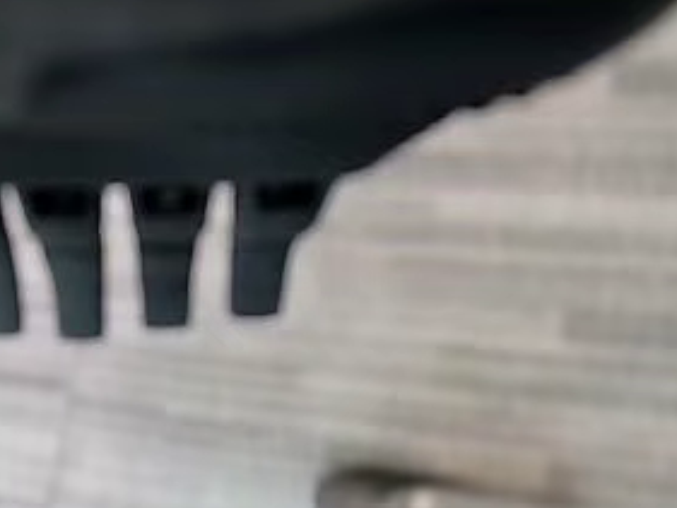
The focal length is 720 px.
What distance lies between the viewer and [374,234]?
645 mm

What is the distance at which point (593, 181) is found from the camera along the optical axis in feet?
2.120

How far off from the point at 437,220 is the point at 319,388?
0.171 metres

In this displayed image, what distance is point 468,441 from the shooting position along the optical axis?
23.85 inches

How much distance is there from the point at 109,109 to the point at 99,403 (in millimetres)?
620

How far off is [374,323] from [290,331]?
0.070 meters

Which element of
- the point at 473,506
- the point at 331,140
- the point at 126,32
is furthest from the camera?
the point at 473,506

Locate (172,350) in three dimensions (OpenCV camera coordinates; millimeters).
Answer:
(-147, 86, 633)

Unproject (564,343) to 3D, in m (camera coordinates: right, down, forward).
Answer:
(0.171, 0.072, 0.620)

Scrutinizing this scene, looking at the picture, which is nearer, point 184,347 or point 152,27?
point 152,27

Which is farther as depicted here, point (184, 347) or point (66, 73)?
point (184, 347)

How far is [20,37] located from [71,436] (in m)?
0.642

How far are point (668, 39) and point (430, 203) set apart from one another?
0.706ft

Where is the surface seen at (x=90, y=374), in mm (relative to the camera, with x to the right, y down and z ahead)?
(-228, 110, 636)

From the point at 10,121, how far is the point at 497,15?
4.0 cm

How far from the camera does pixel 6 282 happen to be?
0.390ft

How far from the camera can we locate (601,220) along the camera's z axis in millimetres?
639

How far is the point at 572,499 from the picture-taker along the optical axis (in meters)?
0.594

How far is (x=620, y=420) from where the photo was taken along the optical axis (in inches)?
23.87

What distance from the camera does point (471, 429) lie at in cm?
60.8

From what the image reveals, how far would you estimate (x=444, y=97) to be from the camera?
72mm

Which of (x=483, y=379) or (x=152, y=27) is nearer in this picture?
(x=152, y=27)

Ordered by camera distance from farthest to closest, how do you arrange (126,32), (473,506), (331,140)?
(473,506), (331,140), (126,32)
